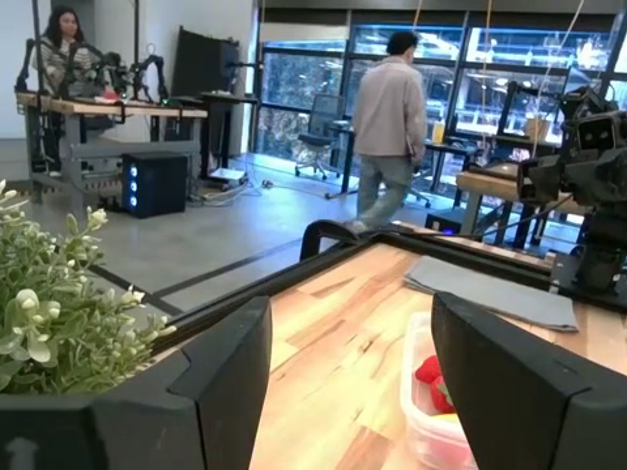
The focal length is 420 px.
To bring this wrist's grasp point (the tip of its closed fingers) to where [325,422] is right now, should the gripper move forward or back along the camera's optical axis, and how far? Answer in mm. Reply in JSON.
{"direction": "forward", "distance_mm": 237}

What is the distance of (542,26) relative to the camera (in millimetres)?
4381

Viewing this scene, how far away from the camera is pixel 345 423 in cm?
34.8

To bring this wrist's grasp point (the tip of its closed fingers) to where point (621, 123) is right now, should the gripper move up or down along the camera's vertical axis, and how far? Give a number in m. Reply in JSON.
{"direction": "up", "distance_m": 0.157}

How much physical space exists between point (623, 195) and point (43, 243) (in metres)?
0.560

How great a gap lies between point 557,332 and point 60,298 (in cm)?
58.5

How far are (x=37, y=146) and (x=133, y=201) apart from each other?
85.5 cm

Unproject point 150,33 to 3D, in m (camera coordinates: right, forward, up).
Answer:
(-1.608, 4.157, 1.992)

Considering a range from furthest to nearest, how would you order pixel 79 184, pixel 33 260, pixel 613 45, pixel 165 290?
pixel 613 45, pixel 79 184, pixel 165 290, pixel 33 260

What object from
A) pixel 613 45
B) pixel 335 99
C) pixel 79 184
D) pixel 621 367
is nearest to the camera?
pixel 621 367

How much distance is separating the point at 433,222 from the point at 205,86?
8.767 ft

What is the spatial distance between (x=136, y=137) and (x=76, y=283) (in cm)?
369.3

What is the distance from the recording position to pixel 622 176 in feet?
1.575

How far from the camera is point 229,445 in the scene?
0.070 m

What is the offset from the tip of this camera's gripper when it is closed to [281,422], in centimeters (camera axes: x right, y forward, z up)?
(-3.5, 23.1, -13.2)

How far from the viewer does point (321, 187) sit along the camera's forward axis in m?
5.068

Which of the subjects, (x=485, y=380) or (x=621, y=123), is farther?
(x=621, y=123)

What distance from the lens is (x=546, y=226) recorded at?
3427 millimetres

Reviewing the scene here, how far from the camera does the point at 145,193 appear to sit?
3.381 metres

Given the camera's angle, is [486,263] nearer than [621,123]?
No

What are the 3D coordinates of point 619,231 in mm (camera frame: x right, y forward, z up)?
(444, 610, 5)

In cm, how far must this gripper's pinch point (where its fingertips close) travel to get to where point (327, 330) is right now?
38.6

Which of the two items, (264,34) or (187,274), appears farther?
(264,34)

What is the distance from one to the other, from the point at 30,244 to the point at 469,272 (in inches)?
26.30

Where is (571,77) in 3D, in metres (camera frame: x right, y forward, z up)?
(2.582, 4.229, 1.576)

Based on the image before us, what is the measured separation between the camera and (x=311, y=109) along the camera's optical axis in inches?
208.29

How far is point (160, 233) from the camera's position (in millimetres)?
3152
